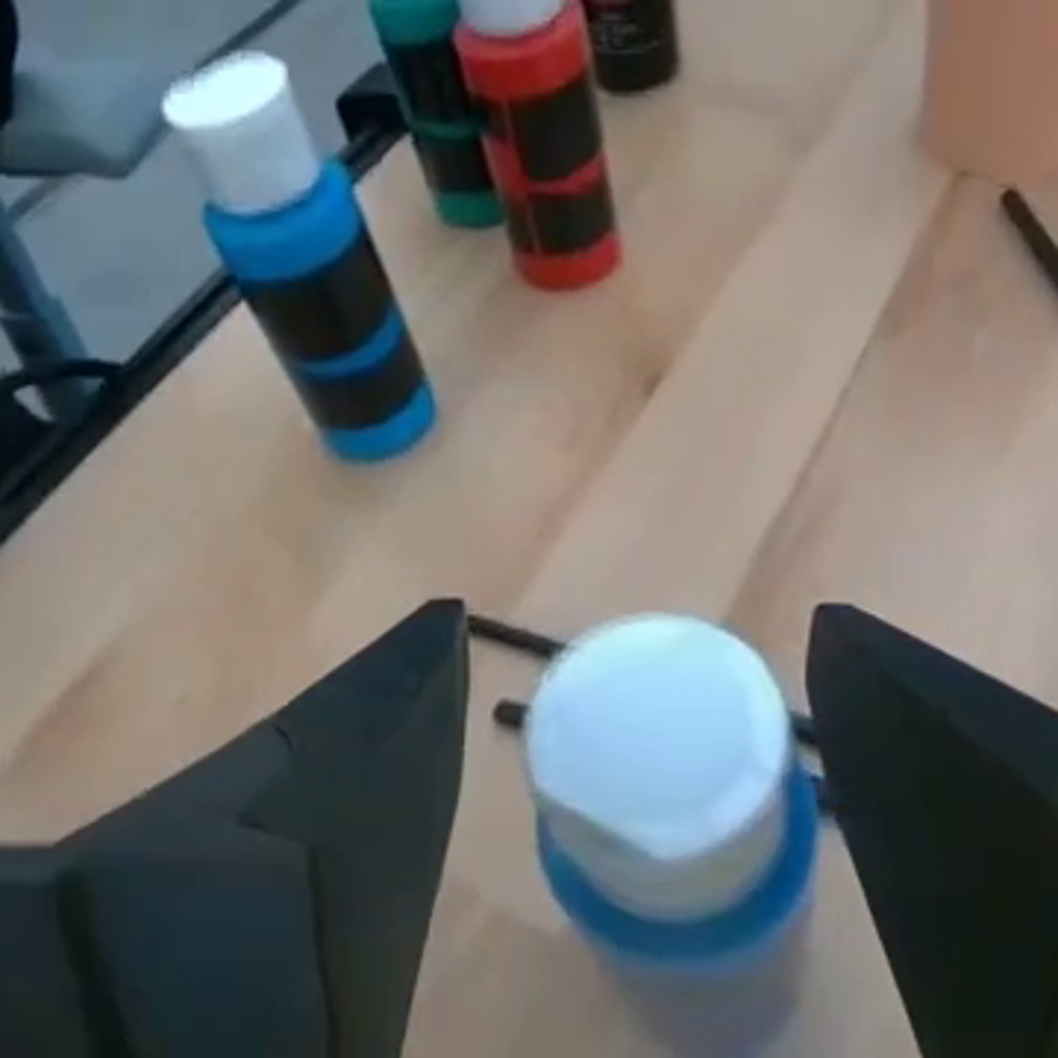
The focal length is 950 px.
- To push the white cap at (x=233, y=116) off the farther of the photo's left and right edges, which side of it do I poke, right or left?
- left
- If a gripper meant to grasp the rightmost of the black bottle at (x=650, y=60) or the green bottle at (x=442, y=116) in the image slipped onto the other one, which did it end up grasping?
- the green bottle
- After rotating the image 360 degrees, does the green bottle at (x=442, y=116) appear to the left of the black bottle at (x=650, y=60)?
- yes
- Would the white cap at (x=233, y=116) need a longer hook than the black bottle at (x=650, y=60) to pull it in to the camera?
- no
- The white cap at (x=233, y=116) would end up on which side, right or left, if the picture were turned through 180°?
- right
